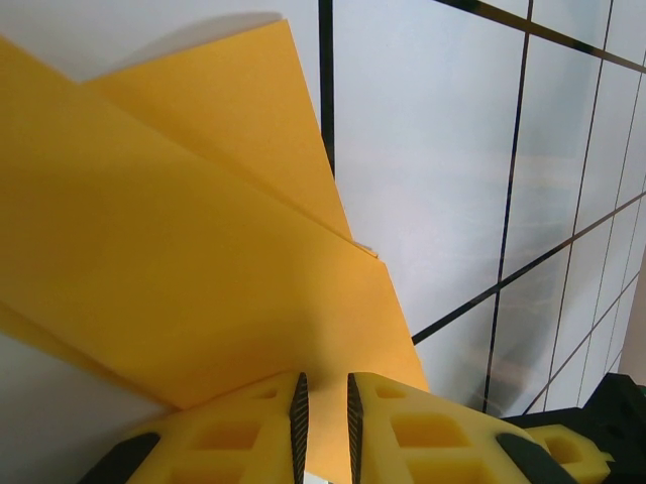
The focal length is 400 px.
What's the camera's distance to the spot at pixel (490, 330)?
0.172m.
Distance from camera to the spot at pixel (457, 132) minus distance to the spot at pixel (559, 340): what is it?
-0.138m.
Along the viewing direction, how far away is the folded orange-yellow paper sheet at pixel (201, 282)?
0.071m.
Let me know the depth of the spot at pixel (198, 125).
0.065m.
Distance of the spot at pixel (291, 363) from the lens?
0.089m.
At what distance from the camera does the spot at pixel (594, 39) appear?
0.192m.
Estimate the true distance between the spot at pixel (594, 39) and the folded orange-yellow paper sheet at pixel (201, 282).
0.223m.
